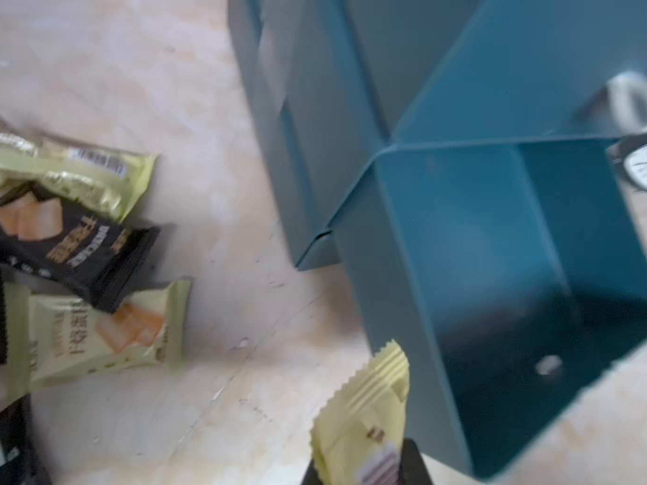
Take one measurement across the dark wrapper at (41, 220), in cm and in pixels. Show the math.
Real size ≈ 4.5 cm
Edges: (24, 271), (52, 193)
Size in the image = √((52 − 24)² + (271 − 193)²) = 83 px
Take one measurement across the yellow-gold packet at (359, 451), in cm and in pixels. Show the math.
Real size ≈ 2.2 cm
Edges: (312, 448), (399, 454)
Size in the image = √((399 − 312)² + (454 − 448)²) = 87 px
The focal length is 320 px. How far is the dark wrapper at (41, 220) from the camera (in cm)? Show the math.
Depth = focal length × real size / size in the image = 320 × 4.5 / 83 = 17.3 cm
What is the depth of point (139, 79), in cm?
23.1
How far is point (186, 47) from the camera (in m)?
0.251
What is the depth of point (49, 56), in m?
0.210
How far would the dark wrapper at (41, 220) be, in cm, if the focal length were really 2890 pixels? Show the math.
Depth = focal length × real size / size in the image = 2890 × 4.5 / 83 = 156.7 cm
